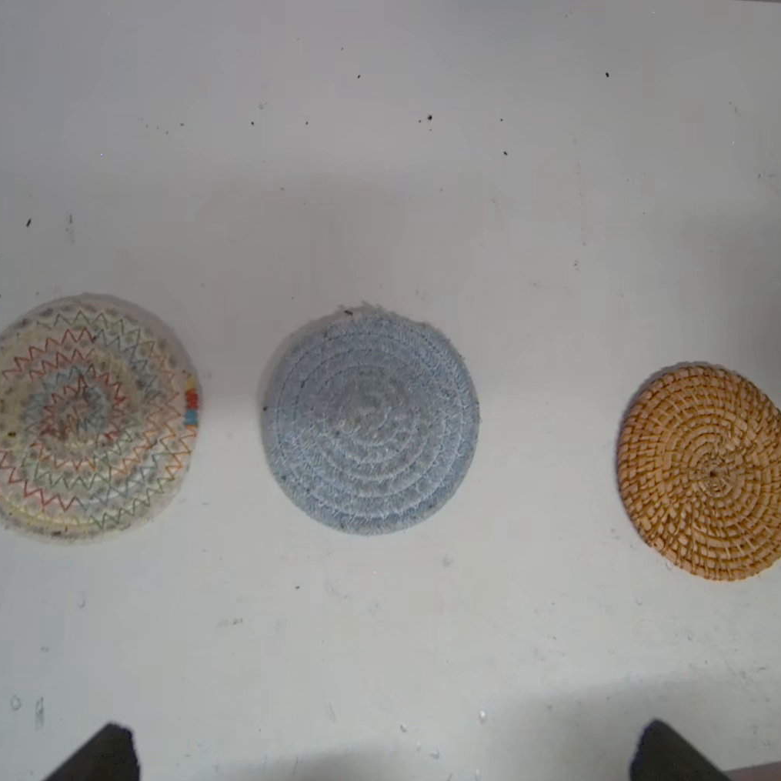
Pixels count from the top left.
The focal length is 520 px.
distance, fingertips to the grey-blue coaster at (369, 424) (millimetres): 172
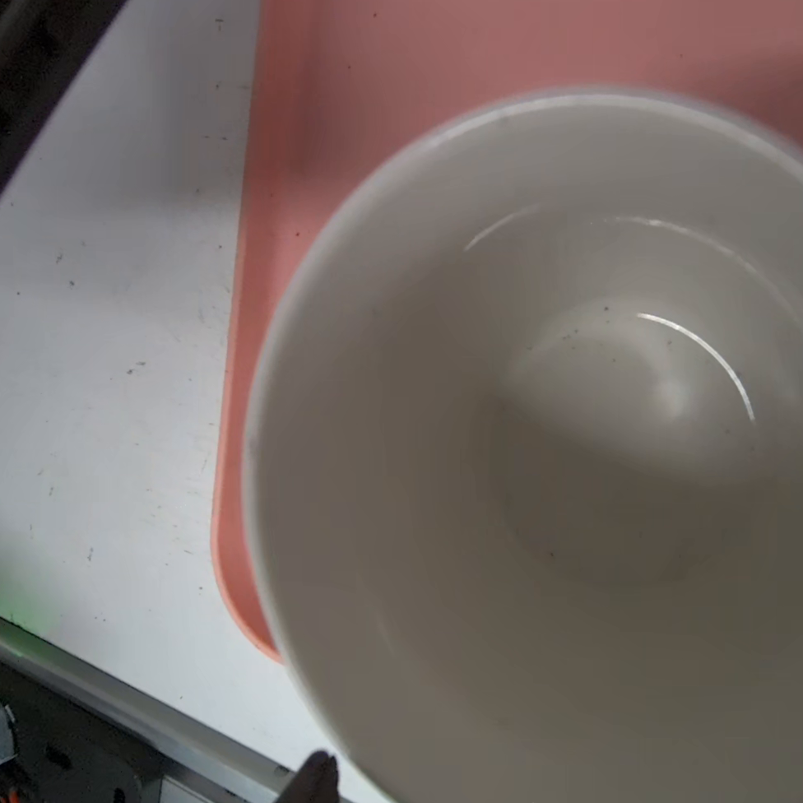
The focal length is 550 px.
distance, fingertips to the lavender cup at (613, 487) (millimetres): 69
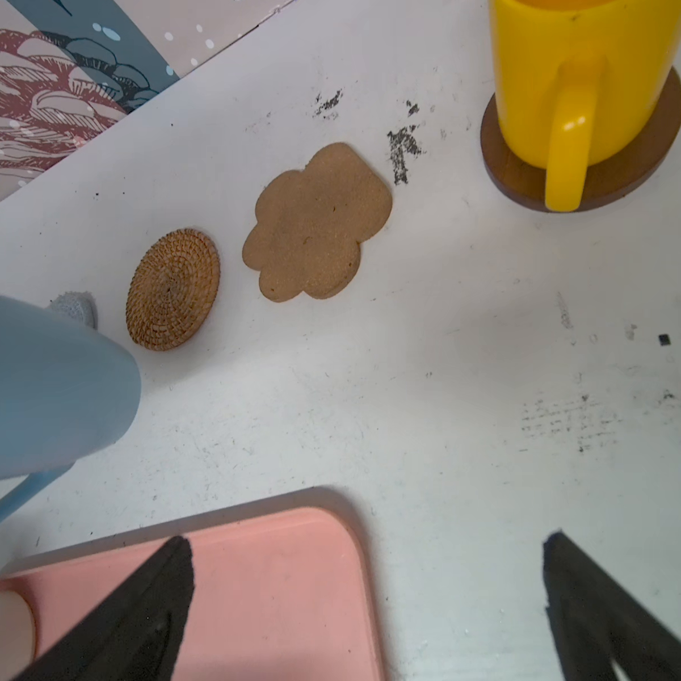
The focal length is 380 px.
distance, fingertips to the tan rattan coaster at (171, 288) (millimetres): 314
